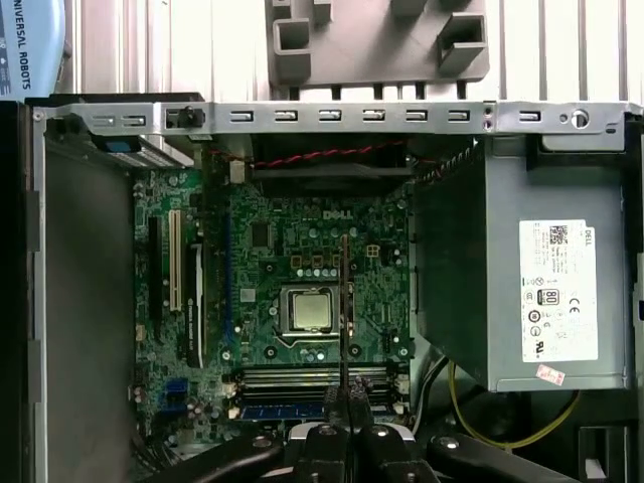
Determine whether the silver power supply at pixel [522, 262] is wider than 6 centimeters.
yes

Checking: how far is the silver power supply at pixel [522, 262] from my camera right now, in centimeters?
around 22 centimeters

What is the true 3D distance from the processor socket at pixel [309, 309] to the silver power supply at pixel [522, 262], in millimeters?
around 186 millimeters

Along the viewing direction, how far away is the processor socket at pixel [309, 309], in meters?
around 0.35 meters

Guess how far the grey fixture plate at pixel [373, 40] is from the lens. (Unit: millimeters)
around 370 millimeters

